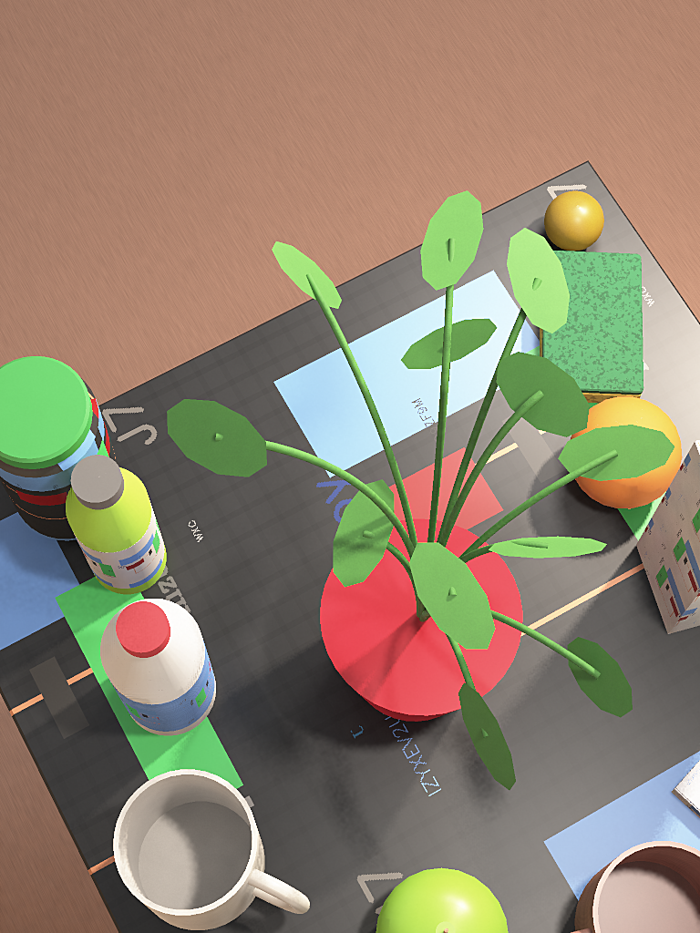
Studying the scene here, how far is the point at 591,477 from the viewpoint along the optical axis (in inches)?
35.22

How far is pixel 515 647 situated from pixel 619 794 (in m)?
0.151

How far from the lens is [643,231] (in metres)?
2.158

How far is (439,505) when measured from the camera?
3.783 ft

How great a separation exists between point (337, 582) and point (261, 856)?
17.3 centimetres

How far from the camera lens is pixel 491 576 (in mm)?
1021

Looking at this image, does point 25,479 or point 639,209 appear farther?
point 639,209

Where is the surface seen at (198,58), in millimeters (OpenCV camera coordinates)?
(-203, -546, 2242)

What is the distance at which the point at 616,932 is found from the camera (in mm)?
1053

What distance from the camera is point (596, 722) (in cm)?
110.3

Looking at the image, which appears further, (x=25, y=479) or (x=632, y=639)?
(x=632, y=639)

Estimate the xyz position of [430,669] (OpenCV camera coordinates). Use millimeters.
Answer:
(48, 121, 1001)

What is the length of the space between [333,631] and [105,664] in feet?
0.449

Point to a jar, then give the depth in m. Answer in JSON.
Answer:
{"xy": [46, 438], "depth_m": 1.003}

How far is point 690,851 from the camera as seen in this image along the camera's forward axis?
99.6 cm

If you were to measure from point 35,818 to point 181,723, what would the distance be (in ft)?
2.941

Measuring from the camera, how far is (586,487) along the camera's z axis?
44.08 inches
